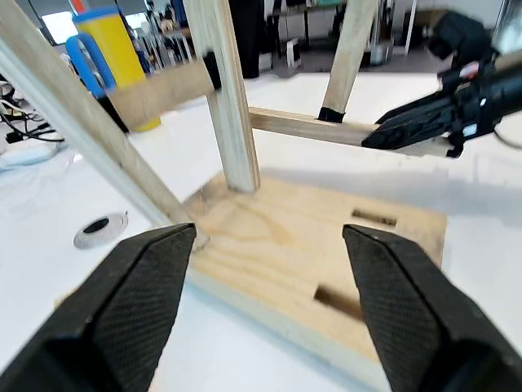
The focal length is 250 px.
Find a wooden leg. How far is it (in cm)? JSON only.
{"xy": [209, 16], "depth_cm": 19.1}
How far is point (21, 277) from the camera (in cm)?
25.3
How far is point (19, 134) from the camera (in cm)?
56.4
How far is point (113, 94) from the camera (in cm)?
16.3
